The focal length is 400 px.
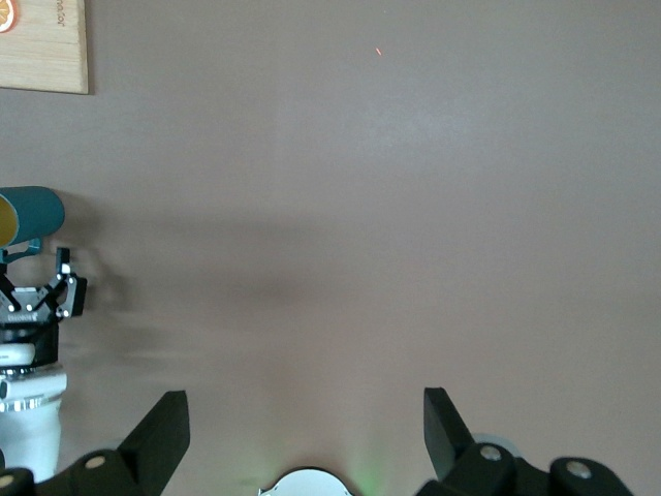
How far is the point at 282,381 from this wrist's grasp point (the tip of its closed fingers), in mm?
537

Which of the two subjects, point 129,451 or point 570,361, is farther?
point 570,361

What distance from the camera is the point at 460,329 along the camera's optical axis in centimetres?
64.6

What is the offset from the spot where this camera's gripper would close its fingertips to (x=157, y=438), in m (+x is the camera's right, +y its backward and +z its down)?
(-0.044, 0.041, -0.001)

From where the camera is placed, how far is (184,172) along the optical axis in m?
0.597

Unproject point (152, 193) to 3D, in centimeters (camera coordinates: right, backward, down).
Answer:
(-27.5, -60.5, -8.5)

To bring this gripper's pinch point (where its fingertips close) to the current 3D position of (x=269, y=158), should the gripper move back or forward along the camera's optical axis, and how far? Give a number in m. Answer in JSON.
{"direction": "forward", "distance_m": 0.428}

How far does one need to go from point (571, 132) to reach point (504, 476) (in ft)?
2.018

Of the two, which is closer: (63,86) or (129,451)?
(129,451)

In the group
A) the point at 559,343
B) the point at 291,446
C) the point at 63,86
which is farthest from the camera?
the point at 291,446

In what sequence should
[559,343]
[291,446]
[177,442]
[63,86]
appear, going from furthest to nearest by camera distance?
[291,446], [559,343], [63,86], [177,442]

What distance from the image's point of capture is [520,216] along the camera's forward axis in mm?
606

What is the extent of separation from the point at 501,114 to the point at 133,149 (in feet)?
1.777

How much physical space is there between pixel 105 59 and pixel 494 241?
24.76 inches

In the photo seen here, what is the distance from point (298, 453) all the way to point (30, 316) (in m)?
0.468

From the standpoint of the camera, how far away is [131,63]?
56.4 centimetres

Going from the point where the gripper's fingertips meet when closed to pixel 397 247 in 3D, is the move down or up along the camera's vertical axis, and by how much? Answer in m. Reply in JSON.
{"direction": "up", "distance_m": 0.063}

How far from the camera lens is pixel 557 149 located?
22.96 inches

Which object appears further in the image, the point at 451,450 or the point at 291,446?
the point at 291,446

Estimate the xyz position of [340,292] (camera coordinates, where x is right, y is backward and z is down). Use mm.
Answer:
(11, -635, 68)

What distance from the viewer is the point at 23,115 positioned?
582 mm

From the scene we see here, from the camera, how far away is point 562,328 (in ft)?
2.110

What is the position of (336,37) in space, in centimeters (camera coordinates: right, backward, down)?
(0.4, -55.4, -29.6)

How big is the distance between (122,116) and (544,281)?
68.9 cm

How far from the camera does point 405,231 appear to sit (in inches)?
24.12

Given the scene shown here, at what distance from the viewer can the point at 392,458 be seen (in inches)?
27.55

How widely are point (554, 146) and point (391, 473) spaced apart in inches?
23.88
